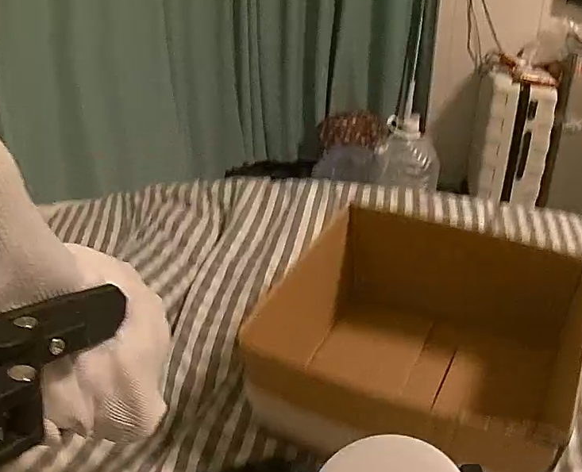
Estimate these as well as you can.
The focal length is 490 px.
How far is the surface at (314,379) from me, looking through this camera (mm)? Return JSON.
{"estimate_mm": 291}
How far is the surface at (413,353) from me, looking through this camera (mm)? Return JSON.
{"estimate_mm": 428}
How far is the surface at (163,284) from me, looking through this camera (mm)? Return JSON.
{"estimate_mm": 544}
How far is the surface at (398,357) from me, looking through this camera (mm)? Return JSON.
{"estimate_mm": 427}
How far is the surface at (175,385) from me, looking through this camera (mm)? Return JSON.
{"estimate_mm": 411}
How far is the surface at (278,362) from me, looking through this camera (mm)? Return JSON.
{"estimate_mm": 300}
Depth to the surface at (431,389), please. Report lengths in mm. Return JSON.
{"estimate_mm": 390}
Next, the distance between the surface at (163,284) and the surface at (398,357). Report lengths in mm. Return JSON.
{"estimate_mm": 277}
